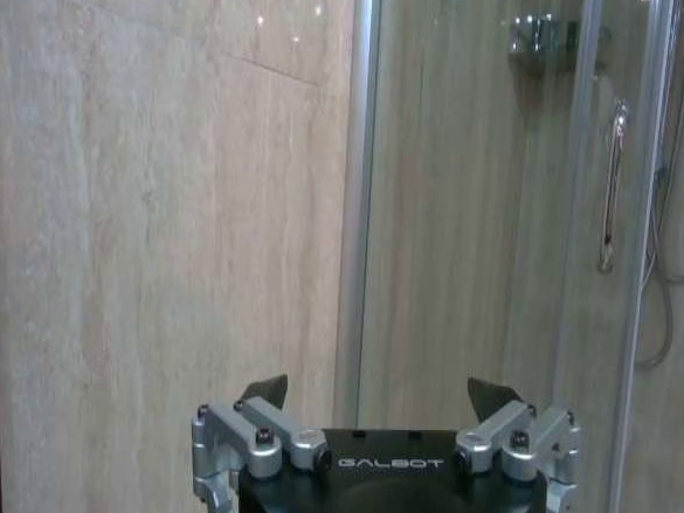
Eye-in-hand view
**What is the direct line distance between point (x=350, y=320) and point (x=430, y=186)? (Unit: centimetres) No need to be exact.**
24 centimeters

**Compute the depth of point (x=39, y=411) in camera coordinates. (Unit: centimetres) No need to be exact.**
45 centimeters

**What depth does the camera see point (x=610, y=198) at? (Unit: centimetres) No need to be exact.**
45 centimeters

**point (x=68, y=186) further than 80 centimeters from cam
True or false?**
false

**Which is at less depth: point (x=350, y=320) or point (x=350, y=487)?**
point (x=350, y=487)

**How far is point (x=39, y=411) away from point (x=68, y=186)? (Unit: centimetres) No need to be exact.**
20 centimeters

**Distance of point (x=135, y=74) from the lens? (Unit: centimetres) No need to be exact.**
48 centimeters

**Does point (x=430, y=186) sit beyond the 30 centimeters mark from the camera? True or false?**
true

